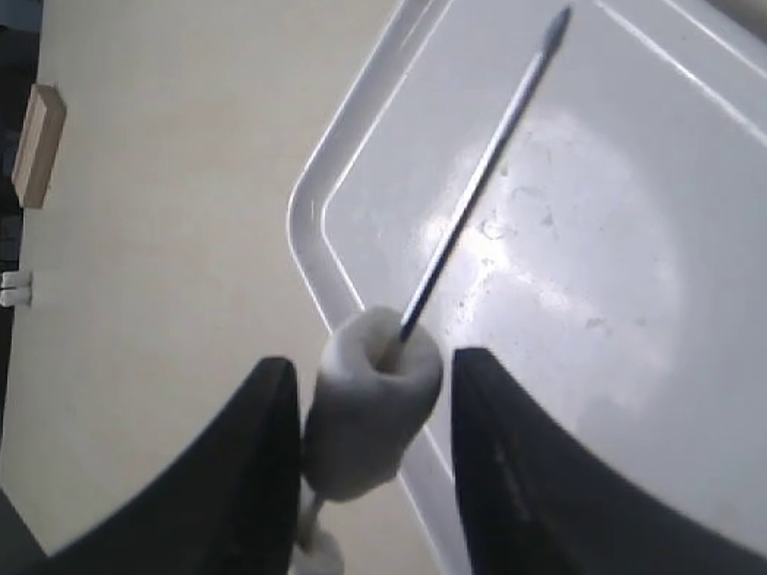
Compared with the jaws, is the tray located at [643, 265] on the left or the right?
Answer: Right
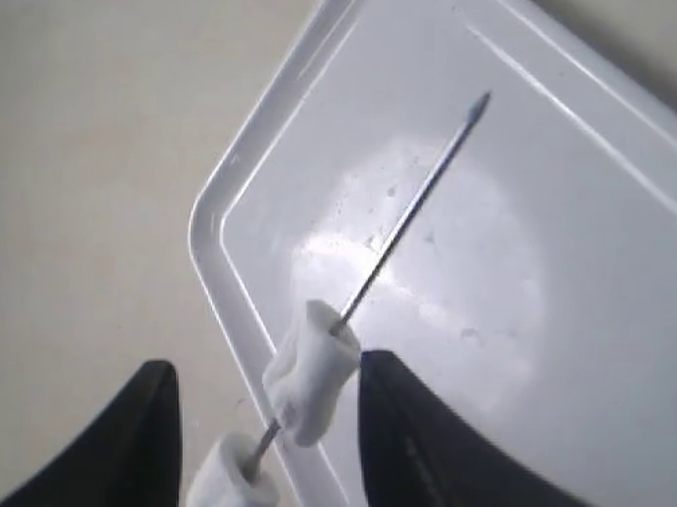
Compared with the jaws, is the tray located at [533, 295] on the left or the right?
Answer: Right
